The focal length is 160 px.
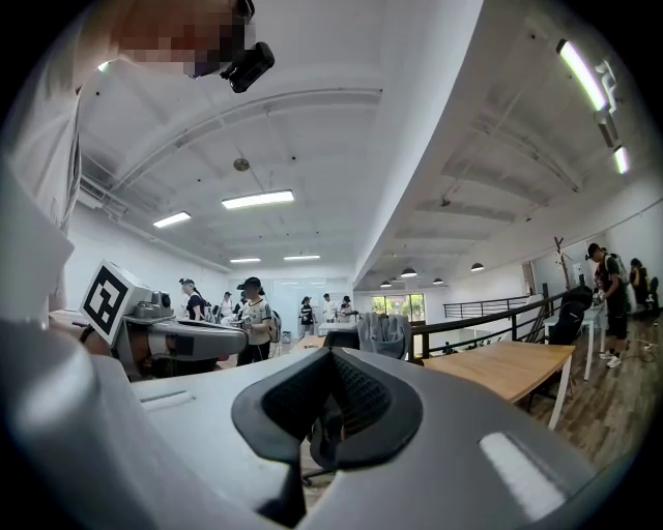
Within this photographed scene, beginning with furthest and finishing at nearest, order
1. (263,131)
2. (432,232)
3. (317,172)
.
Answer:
(432,232) > (317,172) > (263,131)

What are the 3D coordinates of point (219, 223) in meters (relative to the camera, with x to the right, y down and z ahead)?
(-3.434, -1.405, 4.100)

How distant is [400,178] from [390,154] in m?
0.46

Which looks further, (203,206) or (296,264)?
(296,264)

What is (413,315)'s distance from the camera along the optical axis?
6.08 meters

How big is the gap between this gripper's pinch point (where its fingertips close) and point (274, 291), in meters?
6.63

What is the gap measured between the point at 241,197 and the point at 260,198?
315 mm

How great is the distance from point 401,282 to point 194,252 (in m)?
8.32

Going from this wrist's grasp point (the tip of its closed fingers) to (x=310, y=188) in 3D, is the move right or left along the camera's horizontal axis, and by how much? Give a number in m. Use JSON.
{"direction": "left", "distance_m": 0.456}

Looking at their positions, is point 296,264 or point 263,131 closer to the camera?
point 263,131

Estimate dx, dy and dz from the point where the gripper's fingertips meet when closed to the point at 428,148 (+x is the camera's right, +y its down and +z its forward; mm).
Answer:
(620, -817, 648)

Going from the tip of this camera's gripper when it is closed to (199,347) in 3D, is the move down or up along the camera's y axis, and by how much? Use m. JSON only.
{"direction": "down", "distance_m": 0.025}

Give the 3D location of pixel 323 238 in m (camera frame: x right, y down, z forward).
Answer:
(-0.284, -1.101, 5.619)

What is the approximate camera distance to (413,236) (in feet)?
15.82

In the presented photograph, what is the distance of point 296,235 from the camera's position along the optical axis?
5.32m

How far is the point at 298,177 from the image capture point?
9.274 ft

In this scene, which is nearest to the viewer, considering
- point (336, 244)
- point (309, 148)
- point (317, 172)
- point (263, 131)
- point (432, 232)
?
point (263, 131)

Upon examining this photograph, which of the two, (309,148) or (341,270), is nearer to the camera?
(309,148)

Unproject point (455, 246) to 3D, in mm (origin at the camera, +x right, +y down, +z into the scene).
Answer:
(5030, -899, 5388)

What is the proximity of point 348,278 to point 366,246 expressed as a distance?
3.06 m

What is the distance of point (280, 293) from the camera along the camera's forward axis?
6.21 meters

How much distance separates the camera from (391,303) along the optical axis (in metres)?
6.26

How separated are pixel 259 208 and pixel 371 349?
421.1cm

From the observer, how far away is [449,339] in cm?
588.8

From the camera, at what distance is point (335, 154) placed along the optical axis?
234.8cm

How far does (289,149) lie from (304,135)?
0.37 metres

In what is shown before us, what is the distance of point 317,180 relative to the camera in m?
2.95
